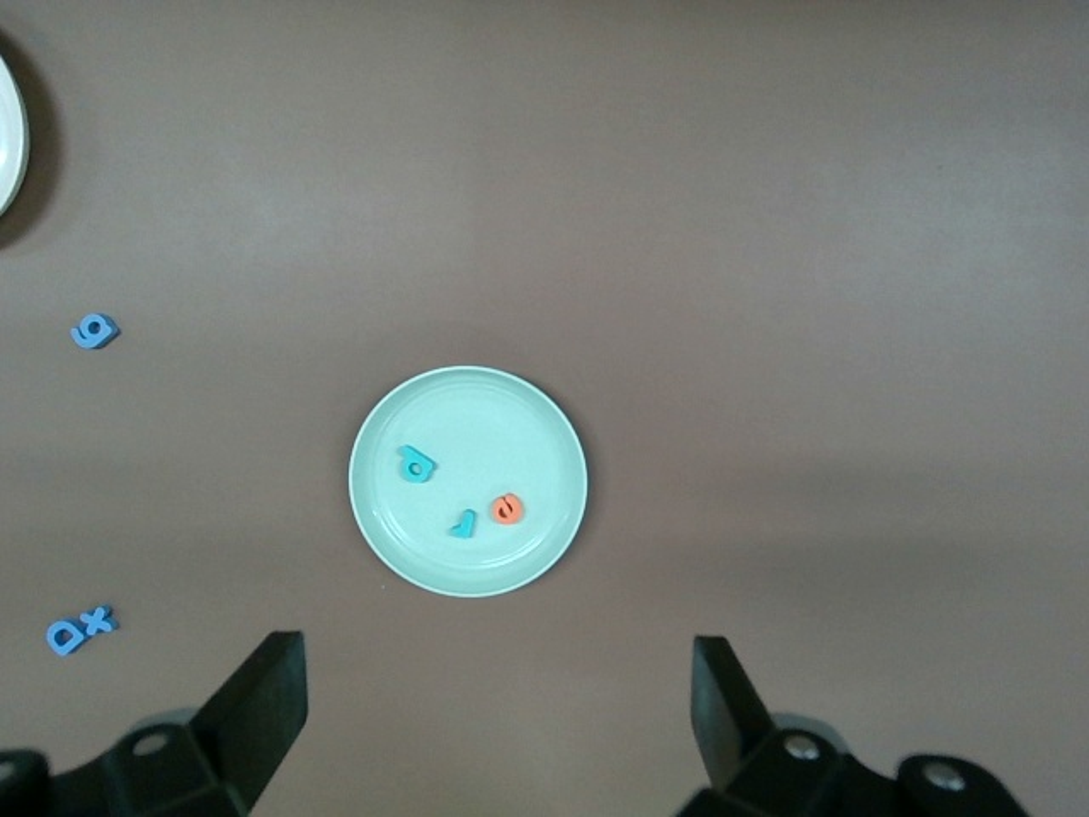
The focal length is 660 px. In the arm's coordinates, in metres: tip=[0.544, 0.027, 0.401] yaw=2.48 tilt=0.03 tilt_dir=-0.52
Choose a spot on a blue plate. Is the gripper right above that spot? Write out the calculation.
Blue plate: pixel (460, 438)
Where the gripper would land: (546, 425)
Offset right in the image ≈ -0.074 m
Offset up in the image ≈ -0.011 m
Image right, in the arm's axes = (cos(yaw), sin(yaw)) = (cos(2.48), sin(2.48)) = (-0.789, 0.614)
Image up, in the arm's axes = (-sin(yaw), cos(yaw)) = (-0.614, -0.789)
Move = offset right * image right + offset up * image up = -0.074 * (-0.789, 0.614) + (-0.011) * (-0.614, -0.789) = (0.065, -0.037) m
New position = tip + move = (0.544, 0.027) + (0.065, -0.037) = (0.609, -0.010) m
Distance to move = sqrt(0.065^2 + (-0.037)^2) = 0.075 m
Lined up (within 0.02 m)? 0.075 >= 0.02, so no
